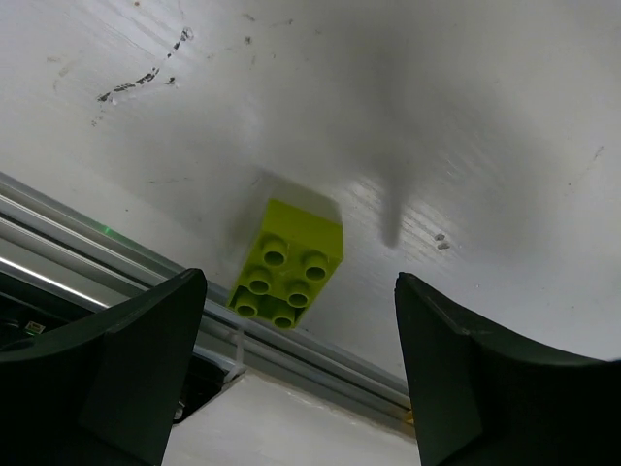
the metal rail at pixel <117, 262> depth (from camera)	6.9 in
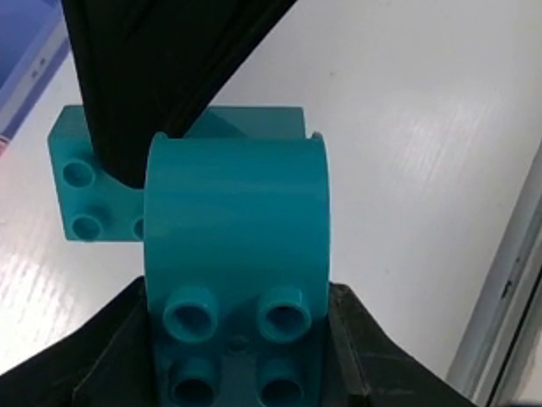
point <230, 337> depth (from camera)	4.8 in
